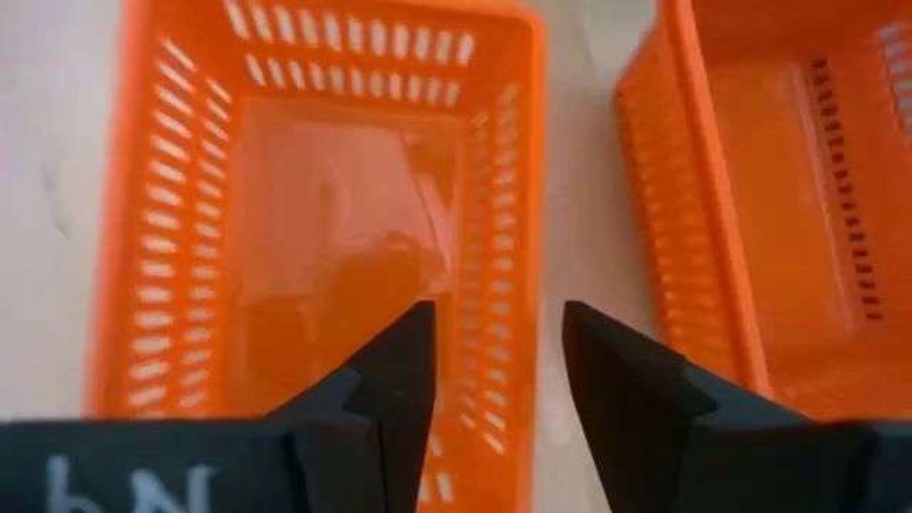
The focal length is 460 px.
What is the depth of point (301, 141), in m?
0.190
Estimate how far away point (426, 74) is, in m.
0.176
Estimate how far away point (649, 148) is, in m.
0.192
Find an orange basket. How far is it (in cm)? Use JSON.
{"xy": [324, 198], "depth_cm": 18.9}
